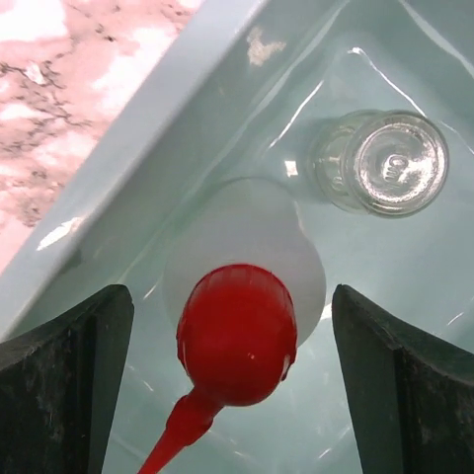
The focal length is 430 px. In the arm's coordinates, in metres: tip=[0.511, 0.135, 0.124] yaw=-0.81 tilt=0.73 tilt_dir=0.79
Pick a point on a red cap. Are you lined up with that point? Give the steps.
Red cap: pixel (235, 331)
Spot straight below the gripper: (230, 293)
Gap right in the image ≈ 0.004 m
Gap up in the image ≈ 0.004 m
Image right, in the arm's axes = (cos(yaw), sin(yaw)) = (cos(-0.81), sin(-0.81)) = (0.689, -0.724)
Image up, in the arm's axes = (-sin(yaw), cos(yaw)) = (0.724, 0.689)
Move = gap right * image right + gap up * image up = 0.004 * (0.689, -0.724) + 0.004 * (0.724, 0.689) = (0.006, 0.000) m
Goal = tip + move = (0.511, 0.135) + (0.006, 0.000) = (0.517, 0.135) m
Distance to move = sqrt(0.006^2 + 0.000^2) = 0.006 m
Lined up (within 0.02 m)? 0.006 < 0.02, so yes
